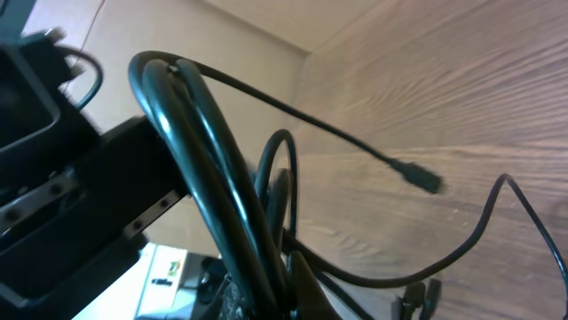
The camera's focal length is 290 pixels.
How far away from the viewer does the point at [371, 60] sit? The point at [371, 60] sits about 62.7 cm away.
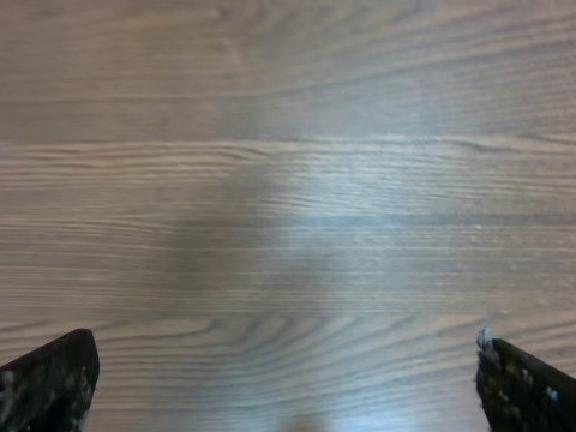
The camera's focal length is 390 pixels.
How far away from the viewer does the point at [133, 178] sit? The point at [133, 178] sits about 35.4 cm away.
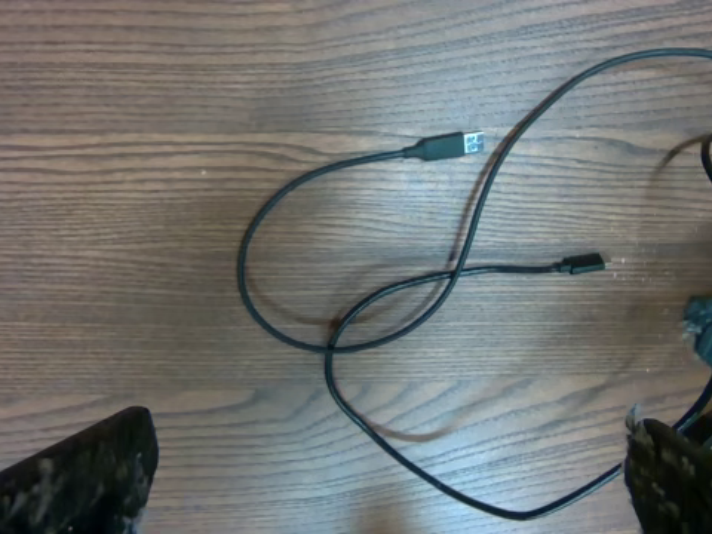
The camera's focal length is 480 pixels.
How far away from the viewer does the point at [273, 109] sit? The point at [273, 109] sits about 29.4 cm away.
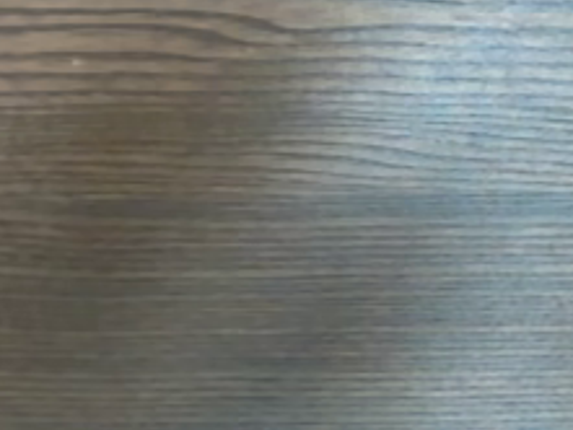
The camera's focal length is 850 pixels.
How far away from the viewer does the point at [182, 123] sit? The point at [182, 123] sits about 30.5 cm away.
